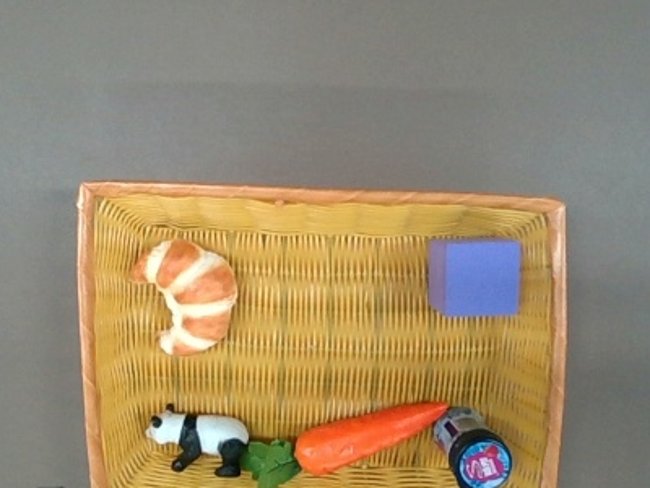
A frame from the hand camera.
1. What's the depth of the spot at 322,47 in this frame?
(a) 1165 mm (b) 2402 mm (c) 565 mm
c
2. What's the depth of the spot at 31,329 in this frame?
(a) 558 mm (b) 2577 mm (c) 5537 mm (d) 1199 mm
a
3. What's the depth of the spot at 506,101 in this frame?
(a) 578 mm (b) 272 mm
a
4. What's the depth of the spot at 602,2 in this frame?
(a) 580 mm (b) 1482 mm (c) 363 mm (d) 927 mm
a
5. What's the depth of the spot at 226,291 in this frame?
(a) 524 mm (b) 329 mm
a
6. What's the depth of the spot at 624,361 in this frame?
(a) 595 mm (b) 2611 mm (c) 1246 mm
a
